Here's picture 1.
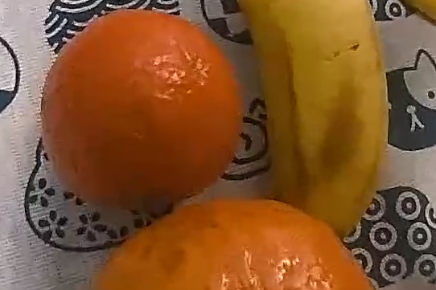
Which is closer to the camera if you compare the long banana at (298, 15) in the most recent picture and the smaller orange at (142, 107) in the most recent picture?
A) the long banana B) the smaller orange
B
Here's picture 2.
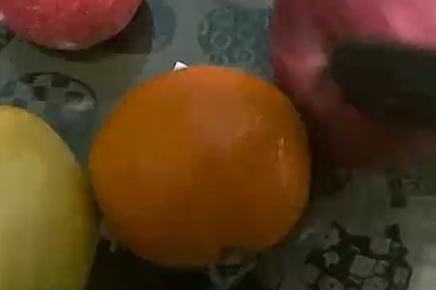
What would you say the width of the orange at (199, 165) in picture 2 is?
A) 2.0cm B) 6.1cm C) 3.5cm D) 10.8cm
B
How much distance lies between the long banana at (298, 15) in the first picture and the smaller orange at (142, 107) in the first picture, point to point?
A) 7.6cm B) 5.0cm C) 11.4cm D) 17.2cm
B
